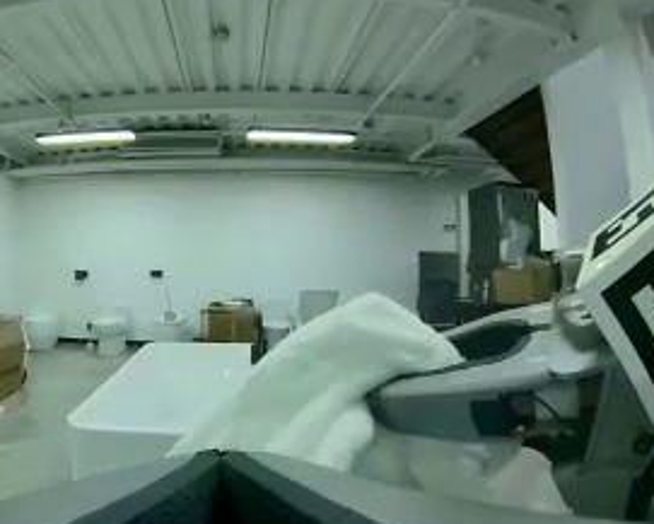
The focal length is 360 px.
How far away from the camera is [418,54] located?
2677mm

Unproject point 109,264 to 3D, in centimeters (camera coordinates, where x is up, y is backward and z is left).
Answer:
(-1.5, -431.3, 288.1)

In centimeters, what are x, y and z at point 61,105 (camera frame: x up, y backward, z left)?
(170.0, -293.9, 261.7)

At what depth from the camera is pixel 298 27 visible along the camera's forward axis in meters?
2.576

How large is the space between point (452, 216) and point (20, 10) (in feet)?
18.174

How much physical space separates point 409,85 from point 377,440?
13.065 feet

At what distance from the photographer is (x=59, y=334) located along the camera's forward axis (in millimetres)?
4082

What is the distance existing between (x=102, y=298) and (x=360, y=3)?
446.9 cm

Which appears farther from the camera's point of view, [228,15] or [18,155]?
[18,155]

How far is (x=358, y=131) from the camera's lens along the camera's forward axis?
163.18 inches

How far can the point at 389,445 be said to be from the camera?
7.08 inches

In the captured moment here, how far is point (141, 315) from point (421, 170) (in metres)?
4.306

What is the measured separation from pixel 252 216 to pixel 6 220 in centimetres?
355.4

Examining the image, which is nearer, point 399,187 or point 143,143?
point 143,143

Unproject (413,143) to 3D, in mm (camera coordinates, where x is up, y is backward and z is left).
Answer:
(1552, -4922, -1187)

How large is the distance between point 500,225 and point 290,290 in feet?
8.658

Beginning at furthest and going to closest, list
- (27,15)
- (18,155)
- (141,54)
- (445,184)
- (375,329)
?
(445,184)
(18,155)
(141,54)
(27,15)
(375,329)

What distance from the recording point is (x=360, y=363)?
20.6 centimetres

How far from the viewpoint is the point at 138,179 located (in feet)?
14.539

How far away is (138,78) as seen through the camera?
9.606 ft

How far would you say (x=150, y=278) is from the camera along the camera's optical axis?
4.458 metres

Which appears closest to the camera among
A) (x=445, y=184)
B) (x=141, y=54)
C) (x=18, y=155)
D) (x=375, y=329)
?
(x=375, y=329)

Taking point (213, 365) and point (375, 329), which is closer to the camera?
point (375, 329)
